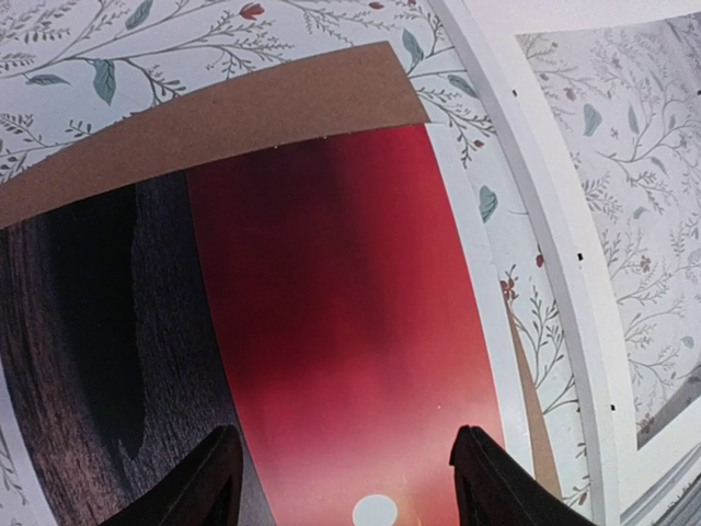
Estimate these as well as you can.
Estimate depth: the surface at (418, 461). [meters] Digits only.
0.171
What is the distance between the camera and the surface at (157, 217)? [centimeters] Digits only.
16.7
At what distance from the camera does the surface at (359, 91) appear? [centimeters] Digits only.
19.3
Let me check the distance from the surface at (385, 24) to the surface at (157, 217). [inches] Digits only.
7.0
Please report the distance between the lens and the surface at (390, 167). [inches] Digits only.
7.4
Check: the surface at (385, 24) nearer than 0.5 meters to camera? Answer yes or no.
Yes.
